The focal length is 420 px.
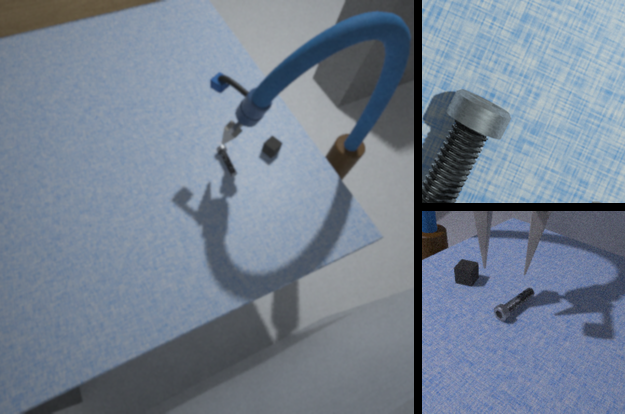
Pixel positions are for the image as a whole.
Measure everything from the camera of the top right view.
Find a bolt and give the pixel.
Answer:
(449, 172)

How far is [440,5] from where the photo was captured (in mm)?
221

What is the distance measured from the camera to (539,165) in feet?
0.771

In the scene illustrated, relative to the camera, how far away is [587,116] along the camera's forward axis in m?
0.235

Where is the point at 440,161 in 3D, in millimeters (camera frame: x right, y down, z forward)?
(-41, 30, 210)

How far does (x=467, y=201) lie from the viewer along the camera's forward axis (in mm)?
233

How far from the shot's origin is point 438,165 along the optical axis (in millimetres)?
210

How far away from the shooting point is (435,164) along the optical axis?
0.213 meters

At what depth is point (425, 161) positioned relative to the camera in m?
0.228

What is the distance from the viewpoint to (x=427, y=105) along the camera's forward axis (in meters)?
0.225
